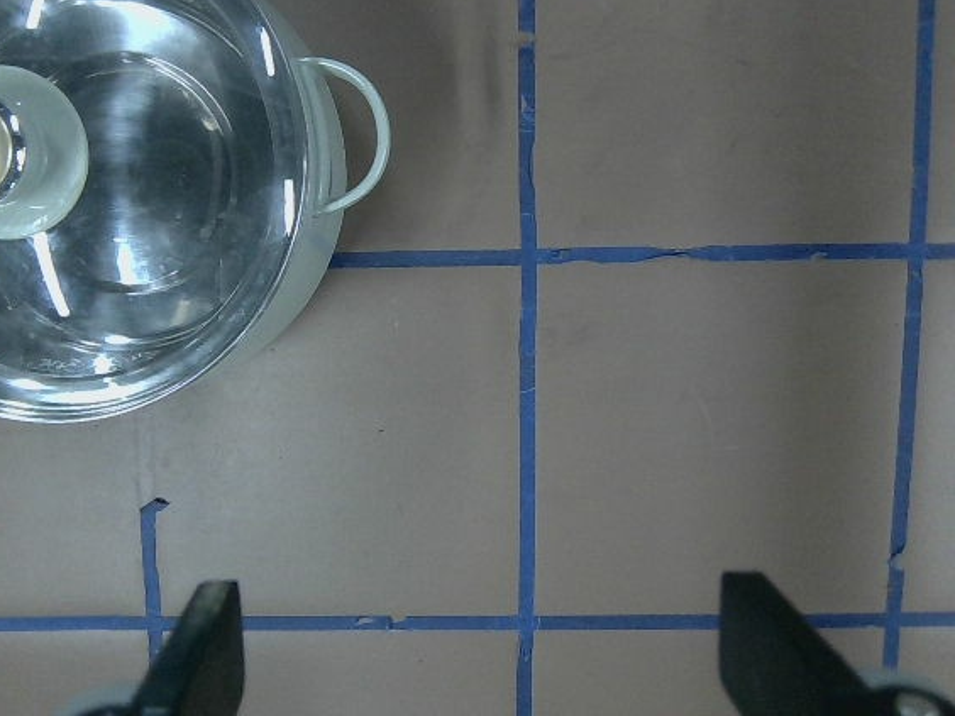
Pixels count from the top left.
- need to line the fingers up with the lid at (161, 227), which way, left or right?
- Left.
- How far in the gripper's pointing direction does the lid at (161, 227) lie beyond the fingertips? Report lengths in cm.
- 22.7 centimeters.
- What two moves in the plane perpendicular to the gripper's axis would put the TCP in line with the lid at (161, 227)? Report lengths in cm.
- 13.6 centimeters to the left, 7.8 centimeters up.
